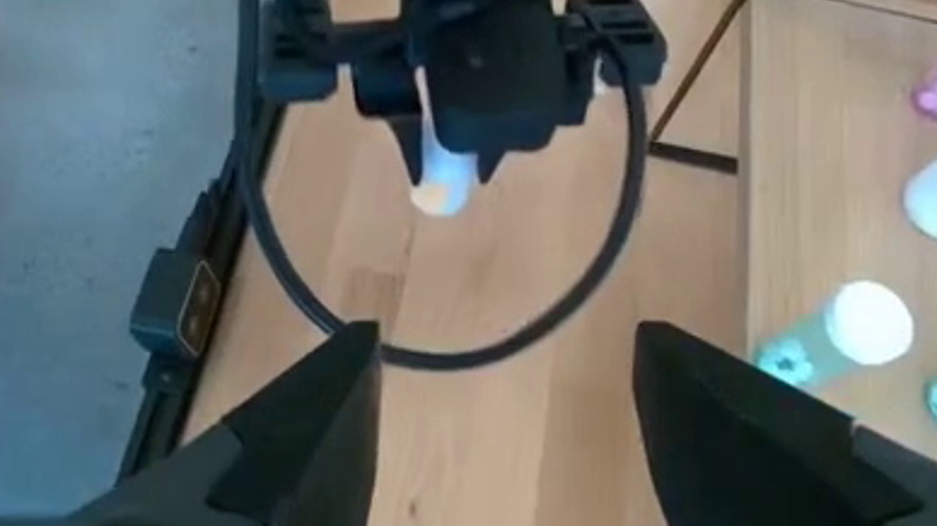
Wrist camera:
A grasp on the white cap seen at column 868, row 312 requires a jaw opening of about 0.027 metres.
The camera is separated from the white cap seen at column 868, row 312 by 0.254 metres.
